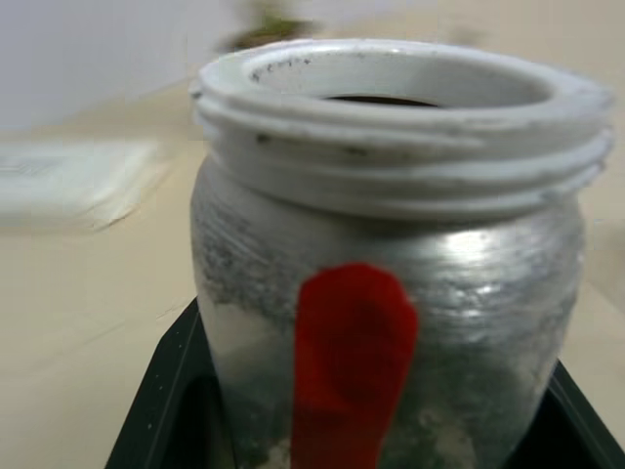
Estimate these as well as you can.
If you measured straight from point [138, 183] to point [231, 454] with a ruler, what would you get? 31.1 cm
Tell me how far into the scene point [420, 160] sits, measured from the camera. 9.1 cm
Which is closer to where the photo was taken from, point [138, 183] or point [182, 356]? point [182, 356]
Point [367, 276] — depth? 6.0 cm
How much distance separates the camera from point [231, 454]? 6.0 cm
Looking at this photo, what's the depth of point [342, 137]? 8.2 cm
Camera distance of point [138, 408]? 6.0 cm
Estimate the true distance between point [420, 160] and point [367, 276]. 4.3 cm
